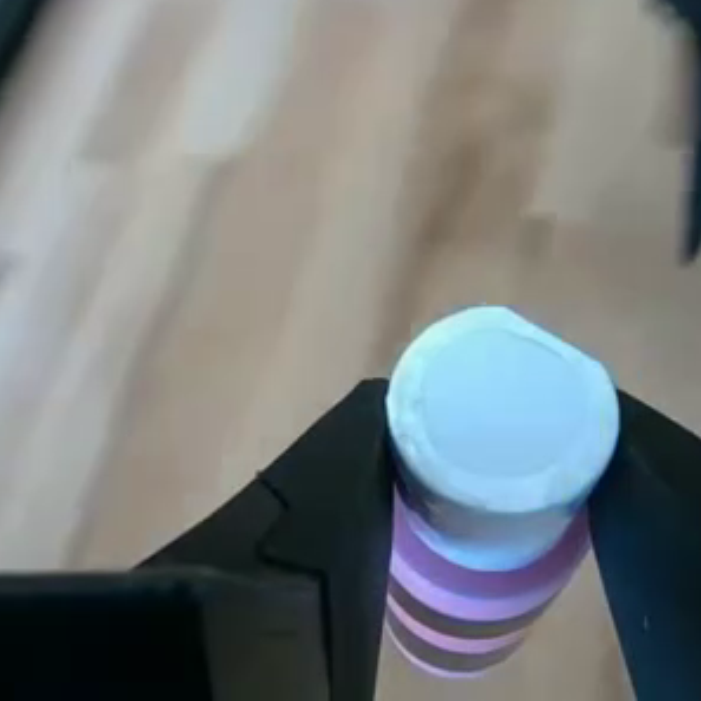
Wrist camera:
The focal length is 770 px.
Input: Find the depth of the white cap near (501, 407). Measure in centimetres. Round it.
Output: 9
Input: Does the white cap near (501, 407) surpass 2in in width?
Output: No
